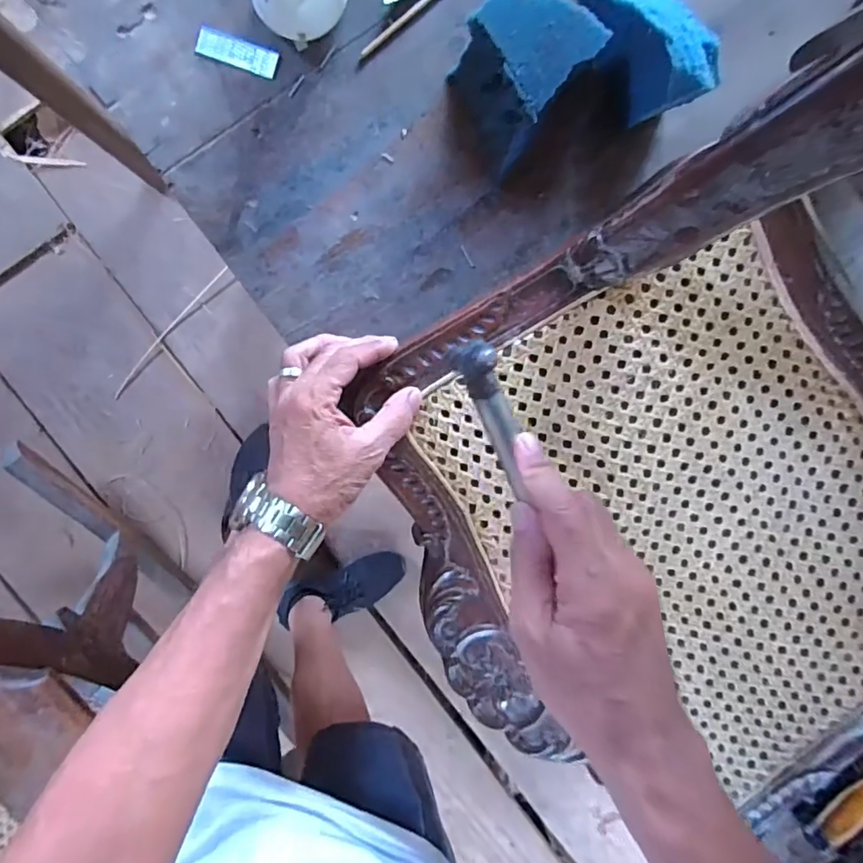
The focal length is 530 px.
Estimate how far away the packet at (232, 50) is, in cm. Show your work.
Opposite edges: (197, 39), (277, 67)
Actual size ≈ 6.5 cm
Apparent size = √((277 - 197)² + (67 - 39)²) = 85 px
Depth = focal length × actual size / apparent size = 530 × 6.5 / 85 = 40.5 cm
